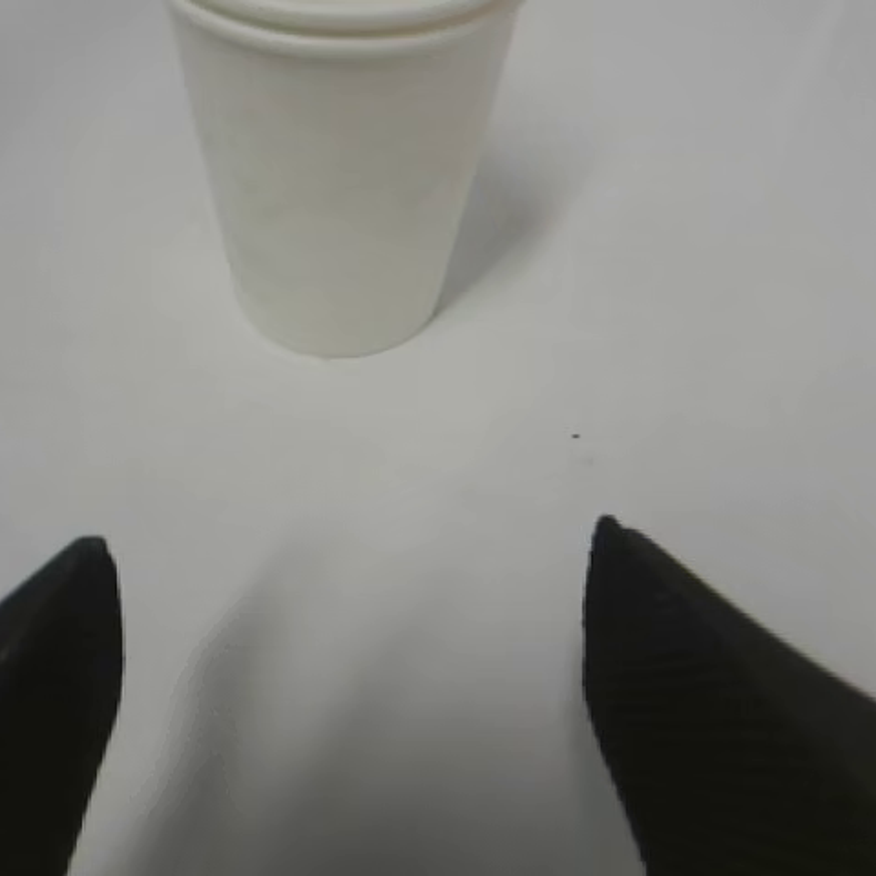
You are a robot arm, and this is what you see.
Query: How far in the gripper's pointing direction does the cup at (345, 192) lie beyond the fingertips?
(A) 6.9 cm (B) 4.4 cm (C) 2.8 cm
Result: (A)
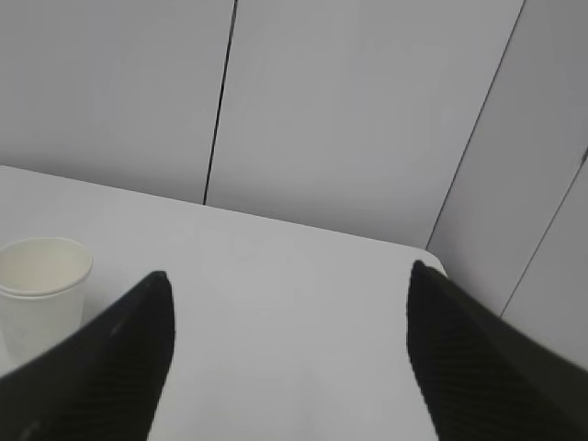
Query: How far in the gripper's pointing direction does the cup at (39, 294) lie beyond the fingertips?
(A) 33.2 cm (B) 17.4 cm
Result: (B)
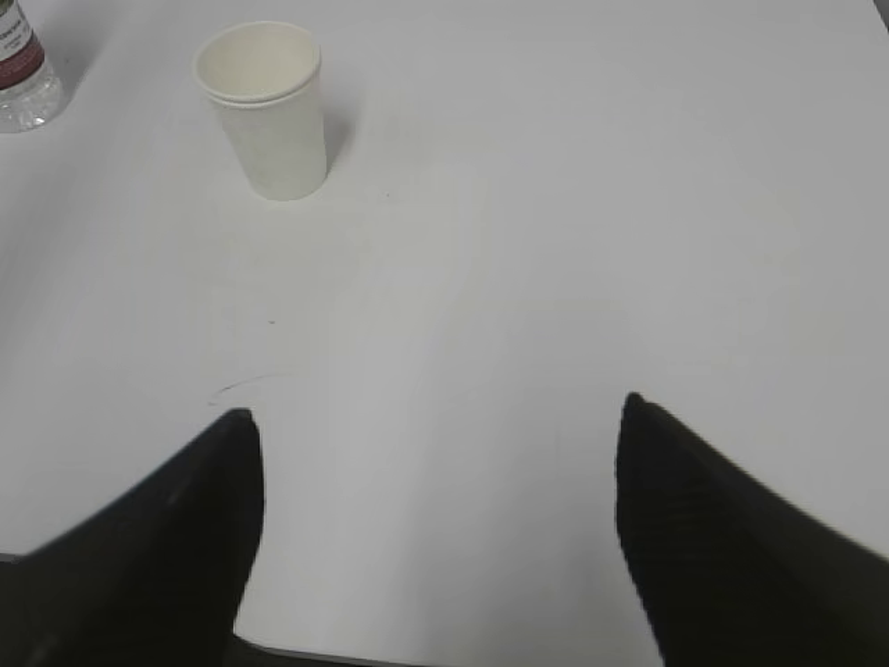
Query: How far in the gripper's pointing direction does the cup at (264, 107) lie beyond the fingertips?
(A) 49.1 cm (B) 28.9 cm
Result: (B)
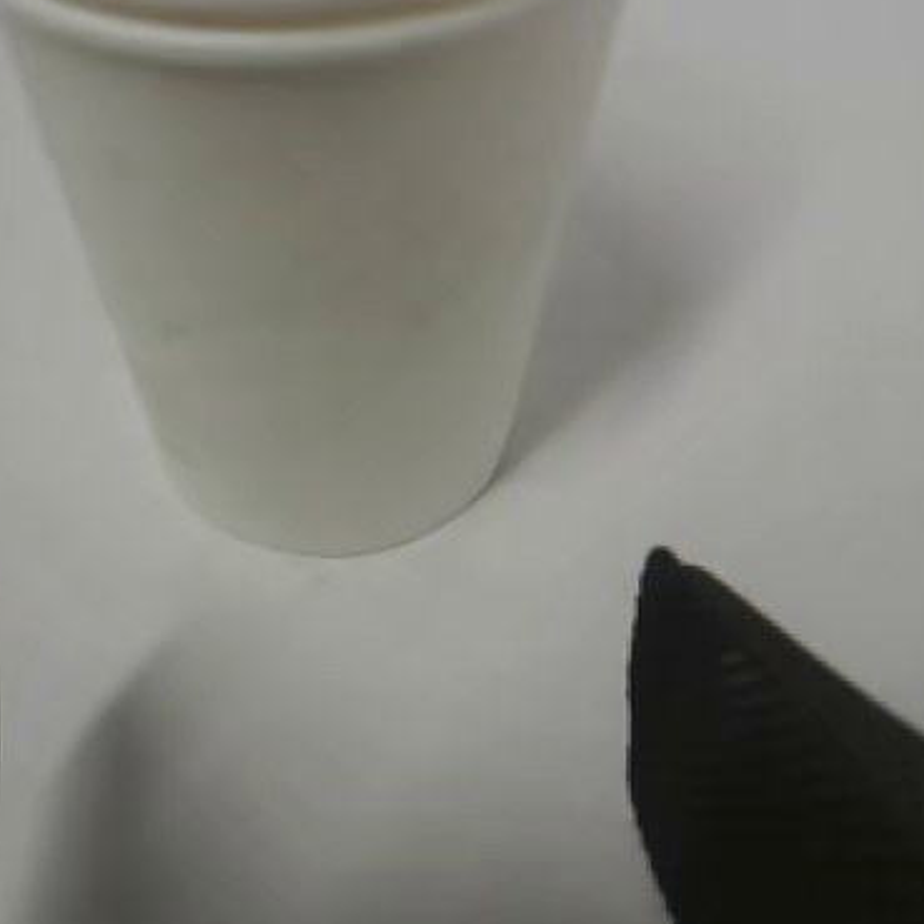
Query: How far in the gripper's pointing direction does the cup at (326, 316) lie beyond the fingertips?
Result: 1.9 cm
